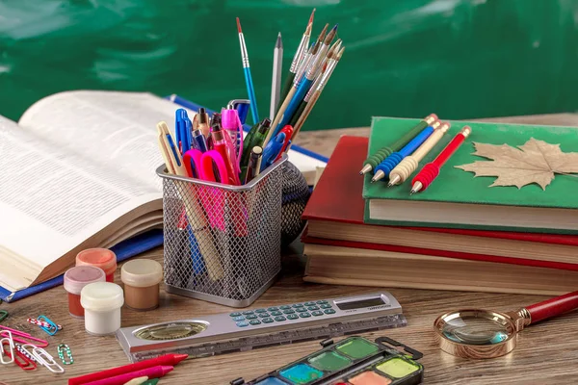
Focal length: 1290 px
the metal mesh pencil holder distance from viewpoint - 0.997 m.
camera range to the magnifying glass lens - 0.966 m.
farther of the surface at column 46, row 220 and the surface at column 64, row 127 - The surface at column 64, row 127.
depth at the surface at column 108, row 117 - 1.340 m.
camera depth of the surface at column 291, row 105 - 1.028 m.
